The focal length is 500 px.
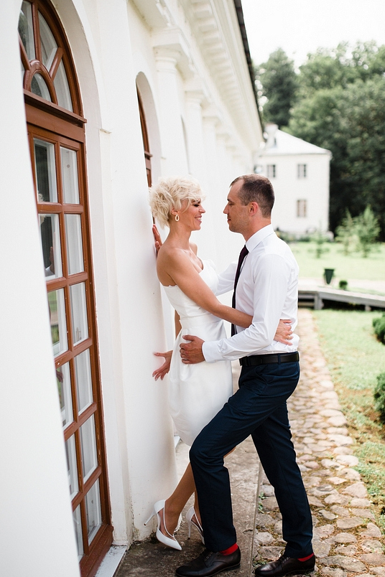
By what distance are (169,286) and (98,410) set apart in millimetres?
873

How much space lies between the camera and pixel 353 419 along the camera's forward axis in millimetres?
6142

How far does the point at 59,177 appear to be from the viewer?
2571mm

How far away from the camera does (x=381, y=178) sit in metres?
44.2

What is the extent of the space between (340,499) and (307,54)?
69204mm

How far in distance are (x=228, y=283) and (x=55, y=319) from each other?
4.55 feet

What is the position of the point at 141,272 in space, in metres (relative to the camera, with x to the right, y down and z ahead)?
(-0.33, -0.11, 3.25)

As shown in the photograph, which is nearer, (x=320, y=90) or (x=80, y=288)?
(x=80, y=288)

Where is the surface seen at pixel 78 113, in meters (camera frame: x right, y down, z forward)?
(-0.66, -1.02, 2.89)

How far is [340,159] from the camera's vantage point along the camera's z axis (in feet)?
156

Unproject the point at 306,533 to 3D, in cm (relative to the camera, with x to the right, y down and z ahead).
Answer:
(72, 154, 316)

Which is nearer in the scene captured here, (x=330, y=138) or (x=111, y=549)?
(x=111, y=549)

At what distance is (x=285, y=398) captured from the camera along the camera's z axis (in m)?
2.92

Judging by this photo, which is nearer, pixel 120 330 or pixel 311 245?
pixel 120 330

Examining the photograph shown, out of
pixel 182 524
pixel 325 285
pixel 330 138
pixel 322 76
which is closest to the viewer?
pixel 182 524

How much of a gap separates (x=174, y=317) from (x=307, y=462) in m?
2.08

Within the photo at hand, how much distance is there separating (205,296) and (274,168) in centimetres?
4279

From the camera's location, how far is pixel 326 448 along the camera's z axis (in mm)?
5388

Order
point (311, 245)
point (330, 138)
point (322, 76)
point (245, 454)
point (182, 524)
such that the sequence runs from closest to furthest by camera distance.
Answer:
point (182, 524)
point (245, 454)
point (311, 245)
point (330, 138)
point (322, 76)

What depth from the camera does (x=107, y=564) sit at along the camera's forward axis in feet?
9.66

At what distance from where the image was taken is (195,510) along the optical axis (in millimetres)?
3236

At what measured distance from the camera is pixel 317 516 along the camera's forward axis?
13.3ft

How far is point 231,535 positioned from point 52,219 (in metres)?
2.06
